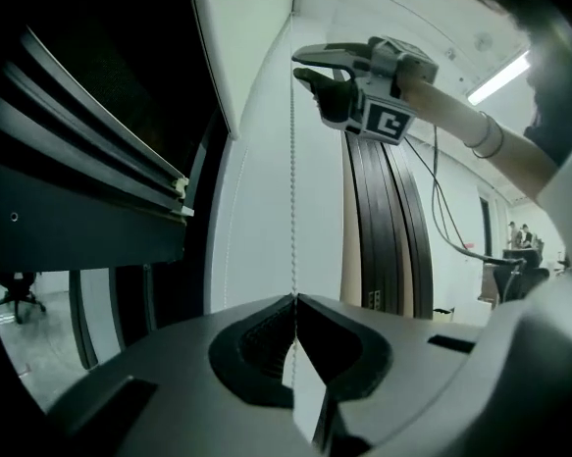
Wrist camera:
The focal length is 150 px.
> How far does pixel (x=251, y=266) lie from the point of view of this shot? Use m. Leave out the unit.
0.26
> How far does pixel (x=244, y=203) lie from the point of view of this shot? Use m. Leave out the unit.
0.27
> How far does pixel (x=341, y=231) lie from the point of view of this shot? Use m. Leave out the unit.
0.28
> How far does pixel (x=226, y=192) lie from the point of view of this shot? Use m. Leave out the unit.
0.27
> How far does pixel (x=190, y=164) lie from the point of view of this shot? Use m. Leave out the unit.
0.20
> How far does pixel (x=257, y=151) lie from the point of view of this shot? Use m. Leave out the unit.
0.28
